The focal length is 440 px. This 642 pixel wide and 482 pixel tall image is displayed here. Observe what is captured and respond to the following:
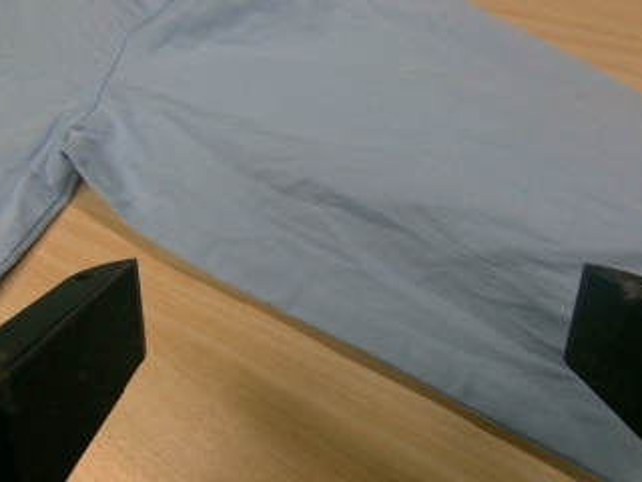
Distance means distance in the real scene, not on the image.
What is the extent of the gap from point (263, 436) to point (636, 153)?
15.1 cm

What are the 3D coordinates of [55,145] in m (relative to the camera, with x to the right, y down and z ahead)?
(-0.099, -0.035, 0.159)

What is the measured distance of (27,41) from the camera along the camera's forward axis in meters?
0.191

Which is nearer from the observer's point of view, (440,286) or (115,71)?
(440,286)

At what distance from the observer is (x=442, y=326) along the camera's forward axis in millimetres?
120

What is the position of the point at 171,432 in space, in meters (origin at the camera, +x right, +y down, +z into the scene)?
(-0.041, 0.052, 0.117)

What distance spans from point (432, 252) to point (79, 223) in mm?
119

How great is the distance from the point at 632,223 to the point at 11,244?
20.0 centimetres

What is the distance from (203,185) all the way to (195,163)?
10 mm

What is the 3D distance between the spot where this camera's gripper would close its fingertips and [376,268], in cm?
2.0

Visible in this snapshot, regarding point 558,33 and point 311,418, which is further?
point 558,33

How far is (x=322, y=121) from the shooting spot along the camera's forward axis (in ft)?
0.520

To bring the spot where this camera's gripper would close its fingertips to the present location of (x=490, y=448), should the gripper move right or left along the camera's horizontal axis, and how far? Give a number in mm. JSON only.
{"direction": "right", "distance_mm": 37}

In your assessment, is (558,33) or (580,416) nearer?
(580,416)

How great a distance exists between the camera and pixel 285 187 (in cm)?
14.4

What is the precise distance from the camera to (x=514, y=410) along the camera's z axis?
11.3 cm

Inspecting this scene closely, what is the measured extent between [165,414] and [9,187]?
0.336ft

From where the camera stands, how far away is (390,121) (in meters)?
0.159

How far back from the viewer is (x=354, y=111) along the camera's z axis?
0.530ft

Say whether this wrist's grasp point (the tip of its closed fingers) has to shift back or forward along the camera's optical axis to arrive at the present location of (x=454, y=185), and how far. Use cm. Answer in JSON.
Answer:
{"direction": "forward", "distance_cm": 3.0}

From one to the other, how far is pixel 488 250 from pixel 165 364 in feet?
0.324

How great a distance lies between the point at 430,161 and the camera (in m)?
0.148

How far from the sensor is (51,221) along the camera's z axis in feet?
0.496

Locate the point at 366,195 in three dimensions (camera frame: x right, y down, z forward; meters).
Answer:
(0.014, -0.015, 0.142)

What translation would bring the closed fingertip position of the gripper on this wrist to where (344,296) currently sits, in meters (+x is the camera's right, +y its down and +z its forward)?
(0.001, 0.010, 0.015)
